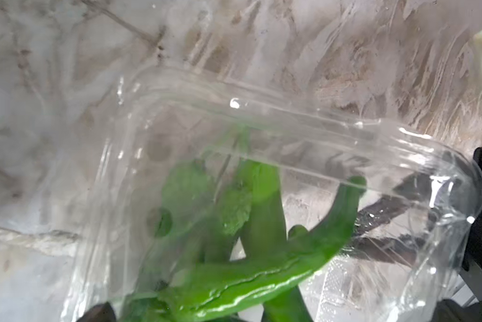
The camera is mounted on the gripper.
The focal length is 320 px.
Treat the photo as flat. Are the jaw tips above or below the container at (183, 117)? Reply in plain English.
The jaw tips appear below the container at (183, 117) in the photo.
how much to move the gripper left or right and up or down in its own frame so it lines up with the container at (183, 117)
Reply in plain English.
Move 0.05 m to the left and 0.02 m up.
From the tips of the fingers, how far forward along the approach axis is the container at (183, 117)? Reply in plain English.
Approx. 0.09 m.
